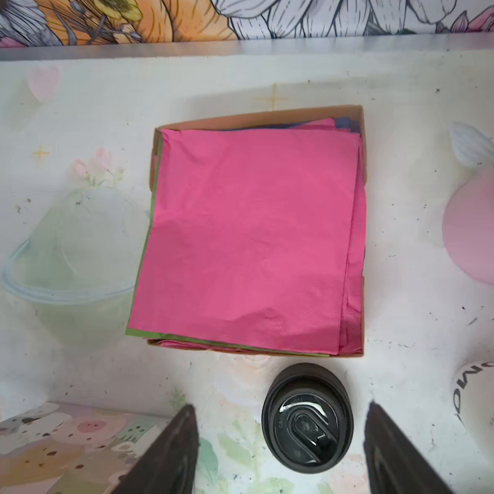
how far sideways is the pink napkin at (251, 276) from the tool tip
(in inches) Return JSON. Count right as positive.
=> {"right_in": -1.2}
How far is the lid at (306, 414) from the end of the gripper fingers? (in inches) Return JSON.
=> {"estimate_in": 7.4}
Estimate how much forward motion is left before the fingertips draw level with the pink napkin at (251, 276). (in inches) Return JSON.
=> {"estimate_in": 6.9}
